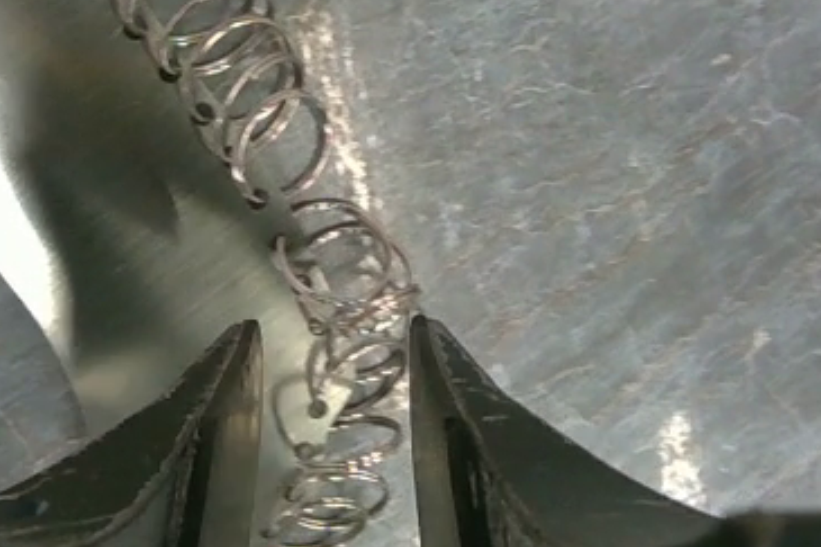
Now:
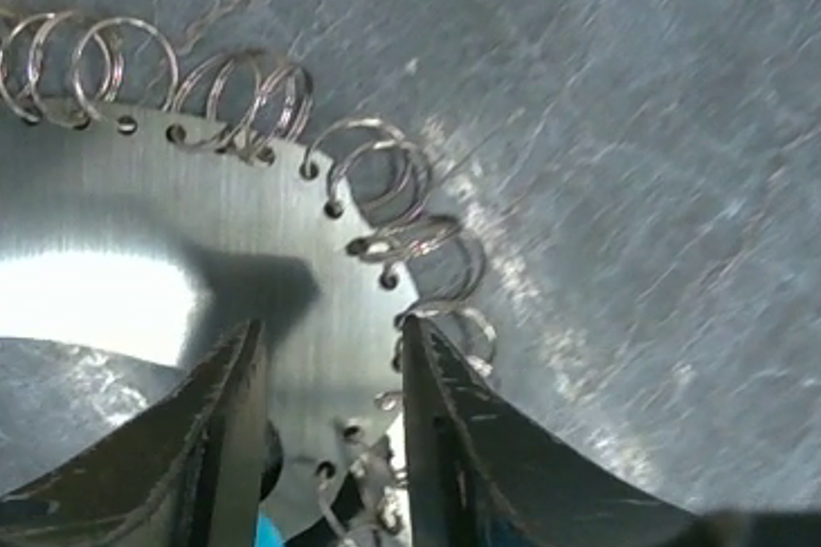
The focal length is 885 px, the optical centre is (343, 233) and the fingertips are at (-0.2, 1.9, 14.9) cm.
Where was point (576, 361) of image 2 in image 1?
[688, 302]
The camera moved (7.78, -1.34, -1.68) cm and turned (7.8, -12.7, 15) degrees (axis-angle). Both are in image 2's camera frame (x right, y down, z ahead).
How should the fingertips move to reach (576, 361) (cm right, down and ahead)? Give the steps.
In image 1: (688, 302)
Lens distortion: small
With the camera's turn undone = (688, 302) rotated by (-7.8, 12.7, -15) degrees = (969, 307)
Disparity in x = 969 - 576 = 393 px
Pixels from centre = 969 - 343 = 626 px
Depth = (focal length · move right - pixels from centre · move ahead) / disparity = (885 · 7.78 - 626 · (-1.68)) / 393 = (6885.3 - (-1051.68)) / 393 = 7936.98 / 393 = 20.2 cm
Right of the camera = (x - centre x) · depth / focal length = (576 - 343) · 20.2 / 885 = 5.3 cm
Down from the camera = (y - centre y) · depth / focal length = (361 - 233) · 20.2 / 885 = 2.9 cm
From the fingertips = (right, down, depth) - fingertips = (5.3, 2.9, 20.2) - (-0.2, 1.9, 14.9) = (5.5, 1.0, 5.3) cm
Between the fingers? no
